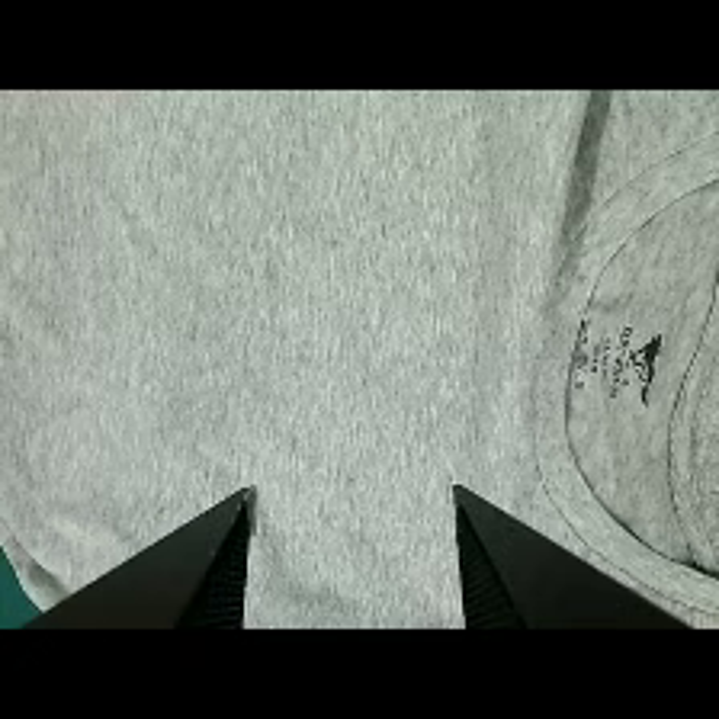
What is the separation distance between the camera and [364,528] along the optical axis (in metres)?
0.34

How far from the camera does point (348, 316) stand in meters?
0.33

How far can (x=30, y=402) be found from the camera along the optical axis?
1.255 feet

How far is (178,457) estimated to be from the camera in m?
0.36

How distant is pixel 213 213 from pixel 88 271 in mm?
72

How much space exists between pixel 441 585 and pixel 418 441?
67 mm

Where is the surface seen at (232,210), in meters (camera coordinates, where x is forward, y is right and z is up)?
(0.334, -0.036, 0.086)

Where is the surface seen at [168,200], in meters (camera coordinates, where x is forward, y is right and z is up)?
(0.342, -0.067, 0.093)

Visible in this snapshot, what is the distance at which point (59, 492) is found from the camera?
0.39 meters

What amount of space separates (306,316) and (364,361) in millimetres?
33

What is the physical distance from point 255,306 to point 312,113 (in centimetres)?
8.7

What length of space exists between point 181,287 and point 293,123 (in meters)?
0.09

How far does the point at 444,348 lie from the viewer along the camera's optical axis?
0.32 m

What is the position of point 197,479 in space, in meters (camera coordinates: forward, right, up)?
(0.361, -0.056, -0.040)

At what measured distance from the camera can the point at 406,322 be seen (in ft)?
1.05

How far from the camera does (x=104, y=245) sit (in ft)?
1.17

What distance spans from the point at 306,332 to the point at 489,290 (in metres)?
0.08

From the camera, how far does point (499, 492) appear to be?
319mm
